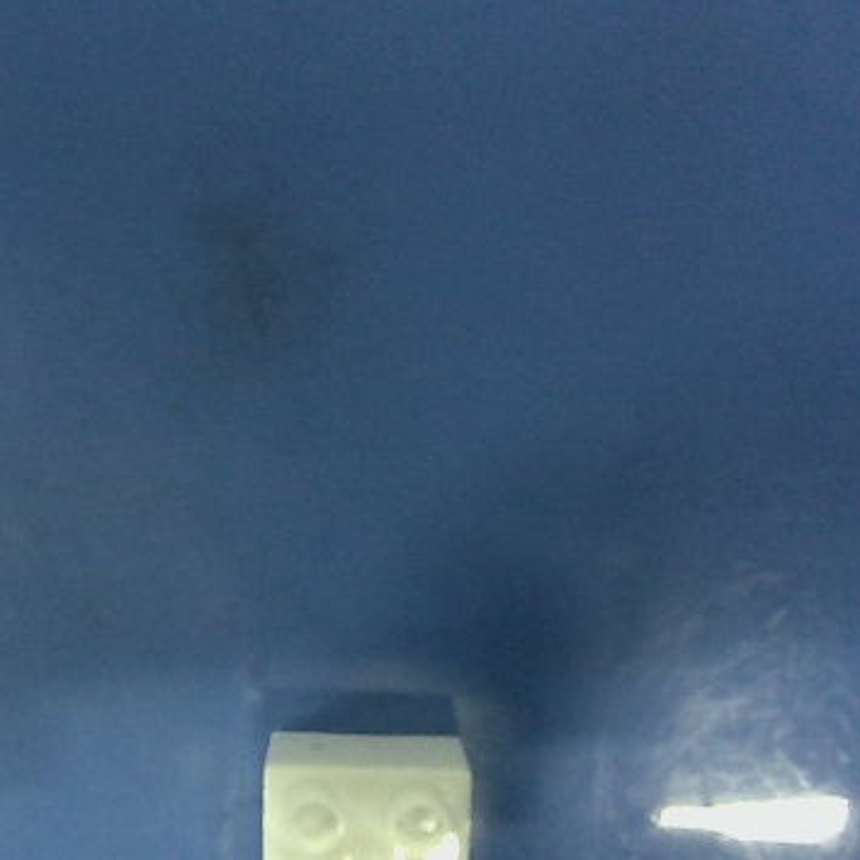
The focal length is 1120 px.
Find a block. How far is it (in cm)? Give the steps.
Location: (365, 817)
Opposite edges: (264, 844), (468, 851)
Size in the image = sqrt((468 - 264)^2 + (851 - 844)^2) = 204 px
True size ≈ 3.4 cm
Depth = focal length * true size / size in the image = 1120 * 3.4 / 204 = 18.7 cm
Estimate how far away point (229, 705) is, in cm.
21.2
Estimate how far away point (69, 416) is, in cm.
20.5
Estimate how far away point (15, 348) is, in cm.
20.4
